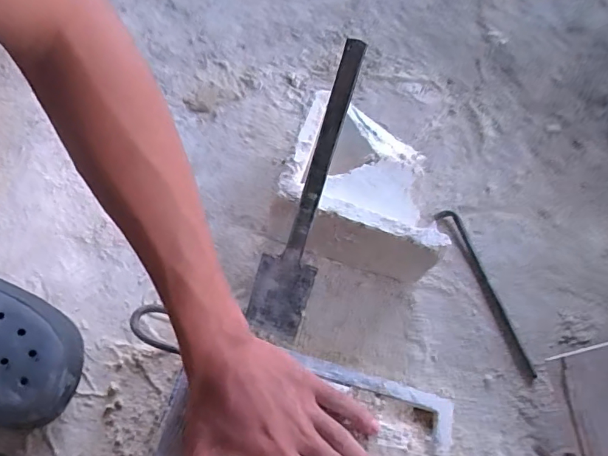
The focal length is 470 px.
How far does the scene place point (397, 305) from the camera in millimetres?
570

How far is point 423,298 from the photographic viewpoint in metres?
0.579

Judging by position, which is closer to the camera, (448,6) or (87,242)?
(87,242)

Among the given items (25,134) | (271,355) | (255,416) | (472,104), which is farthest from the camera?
(472,104)

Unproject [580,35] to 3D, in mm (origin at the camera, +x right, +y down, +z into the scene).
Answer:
(507, -353, 854)

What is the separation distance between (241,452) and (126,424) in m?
0.201

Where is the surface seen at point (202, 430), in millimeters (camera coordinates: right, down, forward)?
(-74, 148, 339)

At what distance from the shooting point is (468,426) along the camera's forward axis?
526 millimetres

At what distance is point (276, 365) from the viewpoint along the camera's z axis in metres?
0.366

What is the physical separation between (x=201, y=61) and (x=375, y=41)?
11.57 inches

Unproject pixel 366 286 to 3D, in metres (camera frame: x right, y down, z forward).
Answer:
(0.077, 0.071, 0.573)

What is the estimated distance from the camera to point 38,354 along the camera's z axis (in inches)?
16.91

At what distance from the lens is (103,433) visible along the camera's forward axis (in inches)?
18.42

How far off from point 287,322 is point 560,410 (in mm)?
338

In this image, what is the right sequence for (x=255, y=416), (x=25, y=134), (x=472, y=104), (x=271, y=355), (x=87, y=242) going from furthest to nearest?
(x=472, y=104)
(x=25, y=134)
(x=87, y=242)
(x=271, y=355)
(x=255, y=416)

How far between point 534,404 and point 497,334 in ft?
0.284

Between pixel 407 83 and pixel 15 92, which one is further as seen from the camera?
pixel 407 83

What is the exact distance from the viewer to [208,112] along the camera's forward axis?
0.648 m

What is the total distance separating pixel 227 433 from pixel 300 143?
1.038 feet

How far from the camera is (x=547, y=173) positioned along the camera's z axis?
70.9 cm

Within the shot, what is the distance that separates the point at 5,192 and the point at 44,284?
0.423 ft

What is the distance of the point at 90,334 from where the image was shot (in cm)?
50.3

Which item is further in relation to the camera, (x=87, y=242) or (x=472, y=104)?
(x=472, y=104)
